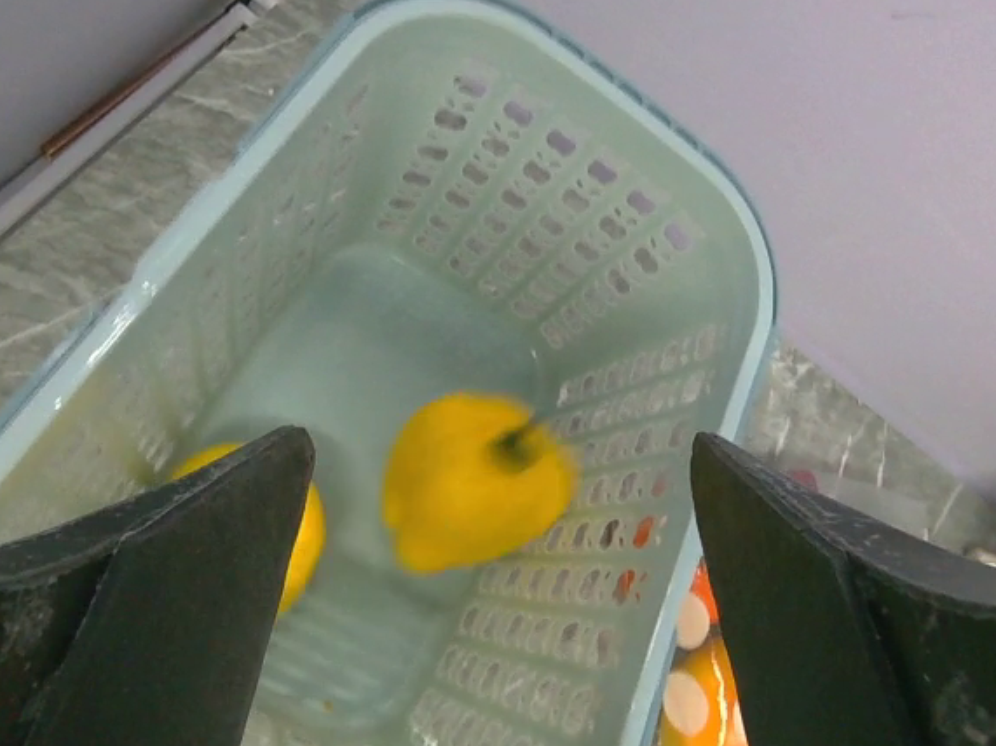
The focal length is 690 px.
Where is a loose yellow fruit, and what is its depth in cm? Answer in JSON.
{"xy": [468, 501], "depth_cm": 28.1}
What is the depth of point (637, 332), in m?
0.344
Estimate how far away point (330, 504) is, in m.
0.344
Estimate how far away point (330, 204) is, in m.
0.309
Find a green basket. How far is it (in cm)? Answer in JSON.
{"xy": [634, 204], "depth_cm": 30.1}
